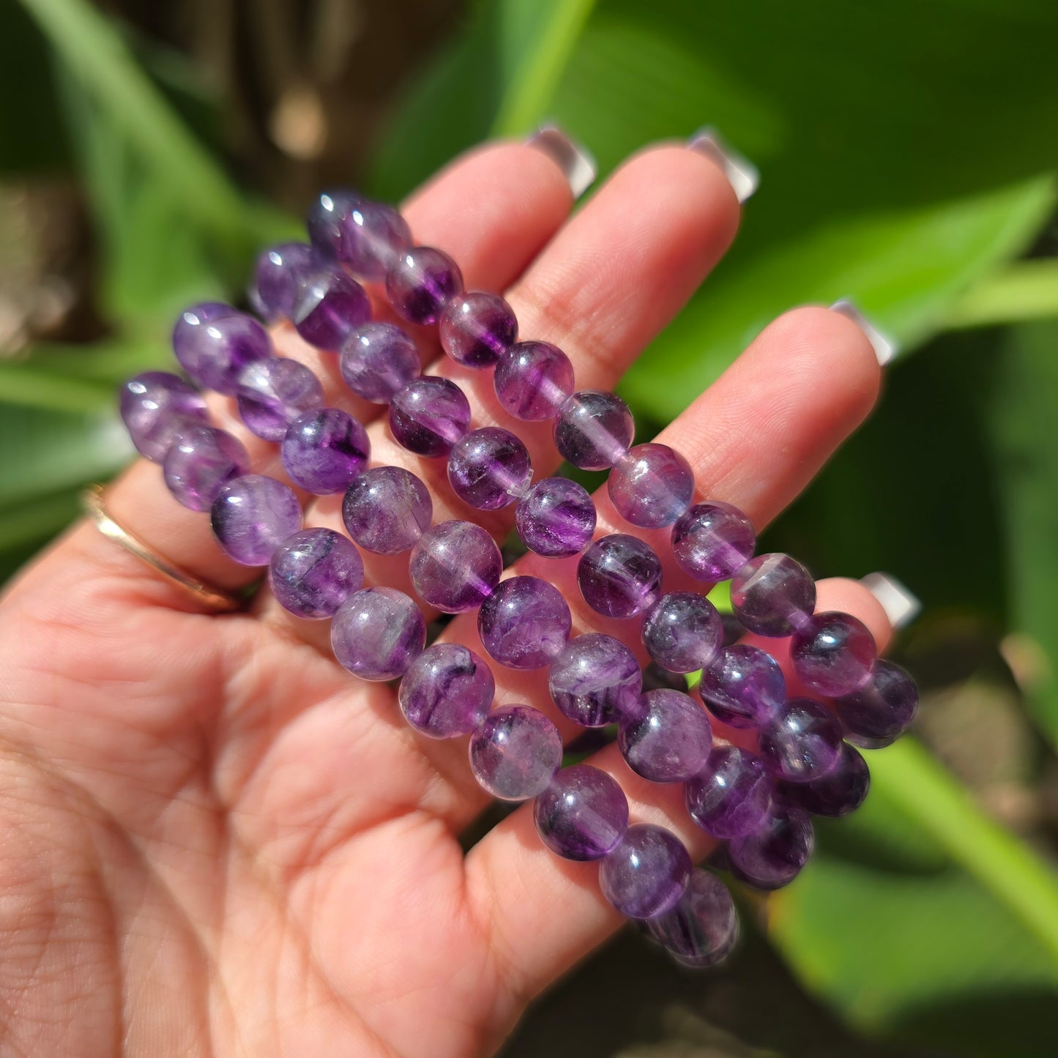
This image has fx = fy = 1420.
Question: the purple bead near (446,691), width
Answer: 0.4 inches, roughly.

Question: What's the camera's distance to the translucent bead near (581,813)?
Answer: Close to 5.8 inches.

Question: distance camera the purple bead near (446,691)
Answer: 5.8 inches or so.

